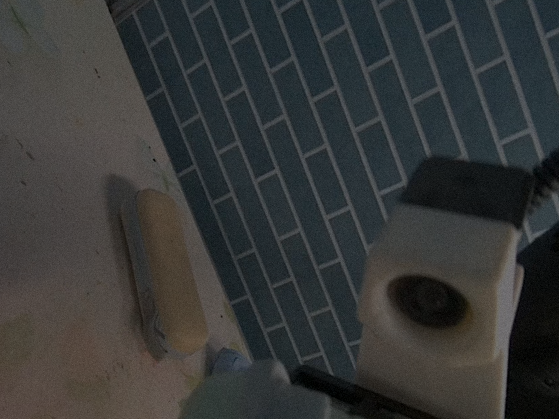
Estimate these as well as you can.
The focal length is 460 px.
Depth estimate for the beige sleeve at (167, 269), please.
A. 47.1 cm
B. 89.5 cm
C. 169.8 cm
A
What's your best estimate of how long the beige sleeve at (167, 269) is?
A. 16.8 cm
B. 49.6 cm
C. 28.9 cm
A
